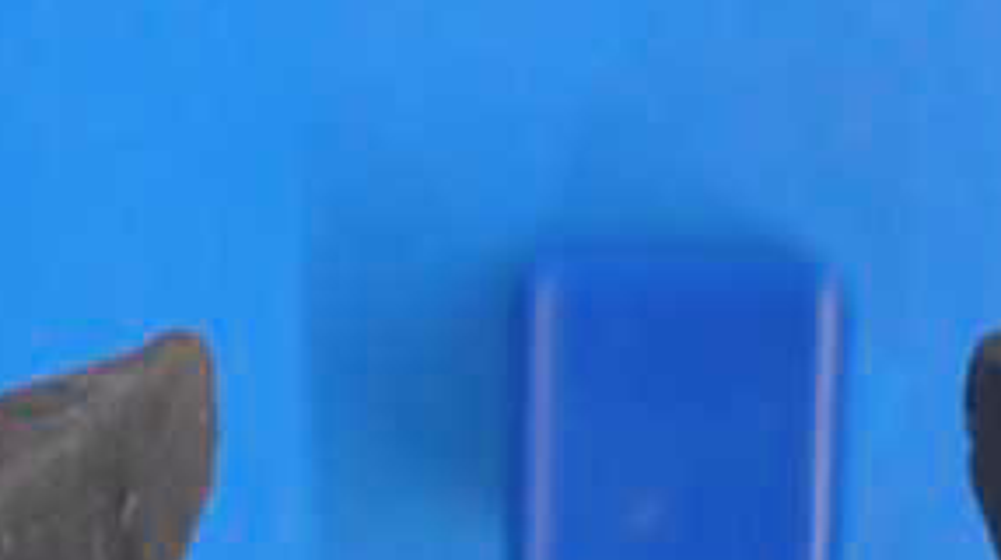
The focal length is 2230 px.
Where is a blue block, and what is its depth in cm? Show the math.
Position in the image: (680, 425)
Endpoints: (507, 419), (840, 426)
Span in pixels = √((840 - 507)² + (426 - 419)²) = 333 px
Physical span ≈ 4.0 cm
Depth = focal length × physical span / span in pixels = 2230 × 4.0 / 333 = 26.8 cm
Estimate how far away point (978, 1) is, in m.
0.297
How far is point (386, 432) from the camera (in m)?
0.303
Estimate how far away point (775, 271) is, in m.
0.266
